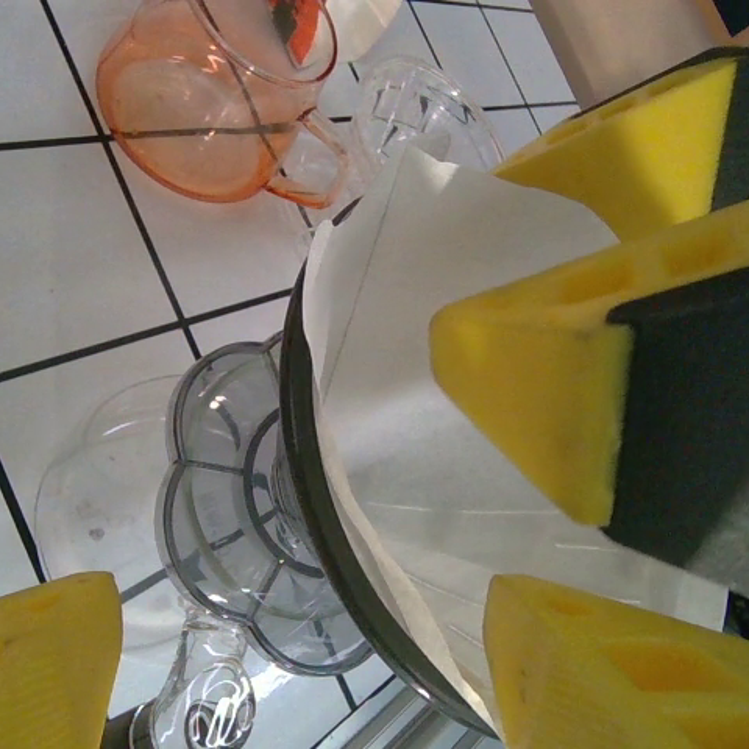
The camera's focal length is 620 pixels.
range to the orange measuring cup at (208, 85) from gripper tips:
0.324m.
